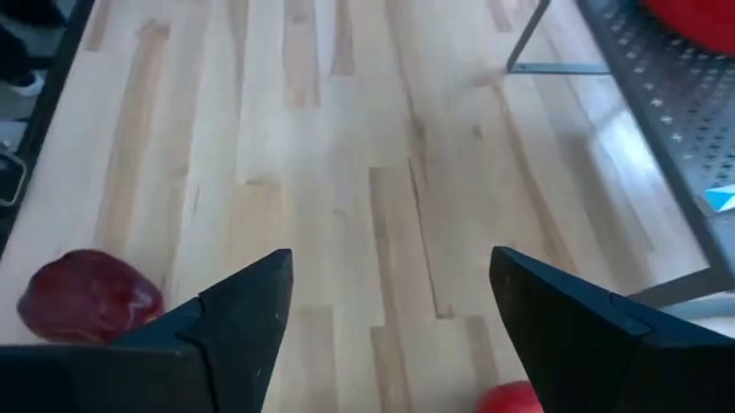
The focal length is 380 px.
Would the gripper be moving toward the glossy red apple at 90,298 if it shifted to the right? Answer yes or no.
No

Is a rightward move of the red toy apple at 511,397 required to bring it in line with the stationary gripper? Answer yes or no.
No

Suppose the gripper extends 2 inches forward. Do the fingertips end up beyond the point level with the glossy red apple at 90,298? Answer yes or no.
No

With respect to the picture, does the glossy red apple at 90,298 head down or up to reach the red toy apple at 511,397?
down

